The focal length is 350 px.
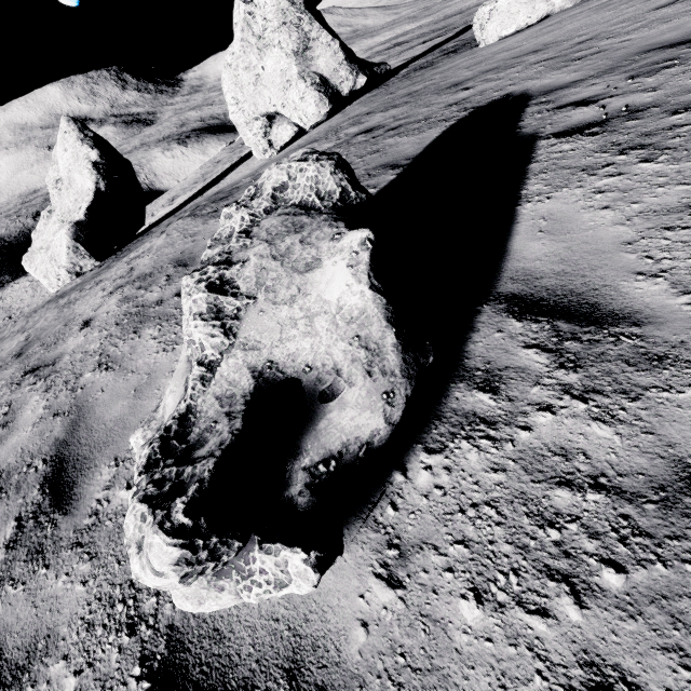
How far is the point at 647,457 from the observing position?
1.53 m

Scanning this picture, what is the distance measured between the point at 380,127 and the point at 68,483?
8.78 metres

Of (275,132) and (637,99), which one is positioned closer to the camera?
(637,99)

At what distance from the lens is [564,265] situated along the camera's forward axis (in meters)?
2.53

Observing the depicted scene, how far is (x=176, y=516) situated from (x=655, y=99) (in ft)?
19.3

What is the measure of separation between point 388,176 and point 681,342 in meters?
4.51

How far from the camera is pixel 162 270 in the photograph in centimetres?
631

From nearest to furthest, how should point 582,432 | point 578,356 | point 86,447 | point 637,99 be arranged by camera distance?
point 582,432 → point 578,356 → point 86,447 → point 637,99

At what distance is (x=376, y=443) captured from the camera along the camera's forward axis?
5.75 feet

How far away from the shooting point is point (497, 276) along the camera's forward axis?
2.71 metres

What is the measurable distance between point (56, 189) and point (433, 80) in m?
18.5

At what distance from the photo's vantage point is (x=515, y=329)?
7.49 feet

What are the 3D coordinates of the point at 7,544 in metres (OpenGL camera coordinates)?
(-2.59, -1.53, -2.65)

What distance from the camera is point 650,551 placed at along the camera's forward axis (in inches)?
51.8

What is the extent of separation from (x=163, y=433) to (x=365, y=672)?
136cm

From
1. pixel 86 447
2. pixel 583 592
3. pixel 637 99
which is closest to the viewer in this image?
pixel 583 592

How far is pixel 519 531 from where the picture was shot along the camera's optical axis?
151 centimetres

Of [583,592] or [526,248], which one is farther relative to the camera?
[526,248]

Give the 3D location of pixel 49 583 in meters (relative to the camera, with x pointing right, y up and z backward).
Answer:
(-1.93, -1.55, -2.25)

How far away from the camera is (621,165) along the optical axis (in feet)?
10.2

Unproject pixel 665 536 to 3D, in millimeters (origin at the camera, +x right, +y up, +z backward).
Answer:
(1231, -733, -1329)

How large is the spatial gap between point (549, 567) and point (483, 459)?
509 millimetres

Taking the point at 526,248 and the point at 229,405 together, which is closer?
the point at 229,405
